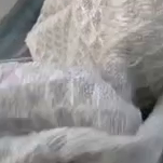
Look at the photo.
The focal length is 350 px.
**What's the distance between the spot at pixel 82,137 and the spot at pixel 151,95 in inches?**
1.4

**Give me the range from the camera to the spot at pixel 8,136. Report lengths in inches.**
3.6

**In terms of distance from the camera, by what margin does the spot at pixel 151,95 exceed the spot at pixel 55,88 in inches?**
0.9

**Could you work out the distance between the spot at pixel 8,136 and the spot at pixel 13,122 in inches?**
0.2

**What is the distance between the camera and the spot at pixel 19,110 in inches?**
3.5

